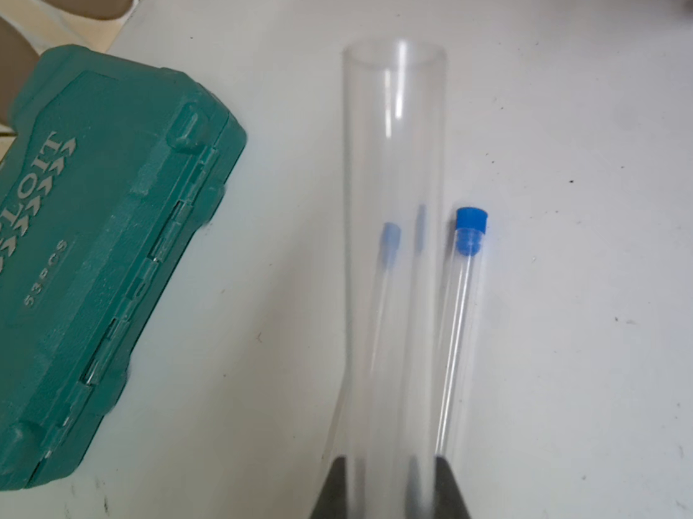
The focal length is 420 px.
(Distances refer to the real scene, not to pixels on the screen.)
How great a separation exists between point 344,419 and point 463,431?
0.193 feet

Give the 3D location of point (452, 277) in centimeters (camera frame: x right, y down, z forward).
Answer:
(5.4, 0.8, 20.6)

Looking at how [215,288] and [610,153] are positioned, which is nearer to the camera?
[610,153]

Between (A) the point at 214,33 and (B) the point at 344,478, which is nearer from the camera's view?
(B) the point at 344,478

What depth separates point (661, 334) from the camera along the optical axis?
0.531 ft

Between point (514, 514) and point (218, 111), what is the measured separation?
0.25 m

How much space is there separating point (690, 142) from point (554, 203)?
0.07 meters

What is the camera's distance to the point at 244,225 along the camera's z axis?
27.4cm

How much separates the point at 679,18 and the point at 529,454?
21.6 cm

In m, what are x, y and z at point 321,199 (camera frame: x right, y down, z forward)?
(-0.014, -0.034, 0.255)

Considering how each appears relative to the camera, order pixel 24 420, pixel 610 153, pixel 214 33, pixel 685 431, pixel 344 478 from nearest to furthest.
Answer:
pixel 344 478, pixel 685 431, pixel 610 153, pixel 24 420, pixel 214 33

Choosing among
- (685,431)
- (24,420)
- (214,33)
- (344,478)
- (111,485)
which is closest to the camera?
(344,478)

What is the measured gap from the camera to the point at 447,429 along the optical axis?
0.618ft

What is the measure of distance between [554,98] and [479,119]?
4.0 centimetres

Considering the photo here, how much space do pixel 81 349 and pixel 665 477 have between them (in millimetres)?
283

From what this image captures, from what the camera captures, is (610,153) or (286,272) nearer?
(610,153)

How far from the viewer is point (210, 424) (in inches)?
9.60

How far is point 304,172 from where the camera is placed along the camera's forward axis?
0.874ft

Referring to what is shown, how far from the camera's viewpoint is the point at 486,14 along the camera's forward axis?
0.795ft

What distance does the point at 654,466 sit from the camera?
152 mm

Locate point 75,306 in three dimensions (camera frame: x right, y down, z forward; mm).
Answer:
(-142, 23, 241)

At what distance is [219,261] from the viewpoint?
27.5 centimetres

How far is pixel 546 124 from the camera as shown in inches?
8.16
